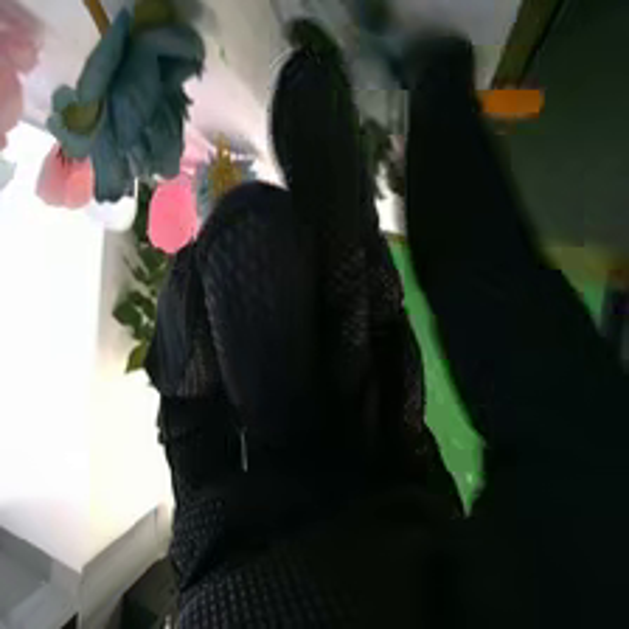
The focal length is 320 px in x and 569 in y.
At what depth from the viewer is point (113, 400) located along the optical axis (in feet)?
8.86

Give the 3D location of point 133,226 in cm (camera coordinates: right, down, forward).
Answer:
(-160.2, -42.1, 274.5)

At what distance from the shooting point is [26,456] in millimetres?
2612

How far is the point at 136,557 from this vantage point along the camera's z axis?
9.942ft

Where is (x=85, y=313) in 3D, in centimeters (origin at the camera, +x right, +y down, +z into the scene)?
(-186.5, 0.5, 253.1)

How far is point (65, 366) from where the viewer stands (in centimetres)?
255.8

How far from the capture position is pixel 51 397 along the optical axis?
257.6cm

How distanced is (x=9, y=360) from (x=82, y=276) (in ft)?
2.57

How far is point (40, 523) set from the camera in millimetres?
2600

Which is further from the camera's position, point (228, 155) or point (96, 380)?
point (96, 380)

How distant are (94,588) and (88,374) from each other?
1022 millimetres

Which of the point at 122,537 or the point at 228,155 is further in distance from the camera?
the point at 122,537

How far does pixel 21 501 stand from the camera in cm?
262.3

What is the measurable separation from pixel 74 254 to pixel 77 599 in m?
1.56

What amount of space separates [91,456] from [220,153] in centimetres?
304.7

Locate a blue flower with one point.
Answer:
(133, 91)

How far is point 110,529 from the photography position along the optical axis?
2.76m
